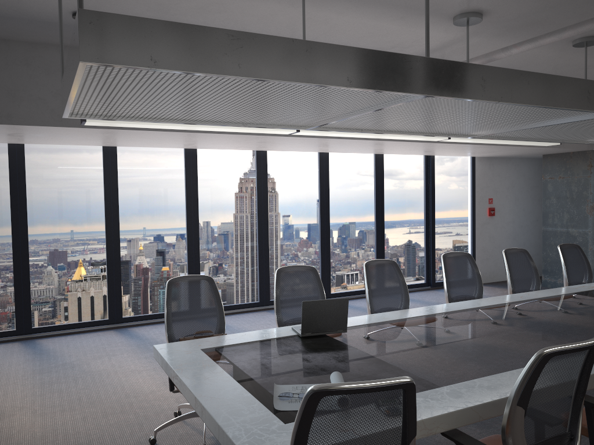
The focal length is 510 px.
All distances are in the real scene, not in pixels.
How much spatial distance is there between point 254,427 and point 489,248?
913cm

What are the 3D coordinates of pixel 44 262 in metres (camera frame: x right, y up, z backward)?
(-3.38, -0.54, -6.88)

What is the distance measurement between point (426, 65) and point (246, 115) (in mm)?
1182

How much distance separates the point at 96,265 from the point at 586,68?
644cm

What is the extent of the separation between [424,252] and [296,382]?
7360 millimetres

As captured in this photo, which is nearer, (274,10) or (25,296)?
(274,10)

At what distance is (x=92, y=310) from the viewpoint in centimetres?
717

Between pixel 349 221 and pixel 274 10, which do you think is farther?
pixel 349 221

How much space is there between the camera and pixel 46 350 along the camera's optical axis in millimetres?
6211

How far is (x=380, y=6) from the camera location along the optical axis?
4.22 m

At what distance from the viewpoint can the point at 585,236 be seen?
913 cm

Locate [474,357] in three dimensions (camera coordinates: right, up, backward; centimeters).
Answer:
(113, -86, -328)

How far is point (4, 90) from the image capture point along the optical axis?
4910 mm

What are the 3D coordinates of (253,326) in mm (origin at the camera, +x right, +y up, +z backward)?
(-615, -1462, -7223)

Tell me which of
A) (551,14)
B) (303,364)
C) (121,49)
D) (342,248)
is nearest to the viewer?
(121,49)

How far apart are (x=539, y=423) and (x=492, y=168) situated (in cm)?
882

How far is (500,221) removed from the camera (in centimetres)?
1059

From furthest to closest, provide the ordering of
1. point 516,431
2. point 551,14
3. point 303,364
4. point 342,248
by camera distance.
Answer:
point 342,248 → point 551,14 → point 303,364 → point 516,431

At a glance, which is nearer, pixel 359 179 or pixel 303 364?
pixel 303 364

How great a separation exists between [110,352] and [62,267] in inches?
62.4

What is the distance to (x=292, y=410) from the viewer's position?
2.51 m

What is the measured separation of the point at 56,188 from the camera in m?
6.91

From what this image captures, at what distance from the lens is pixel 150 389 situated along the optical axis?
487cm
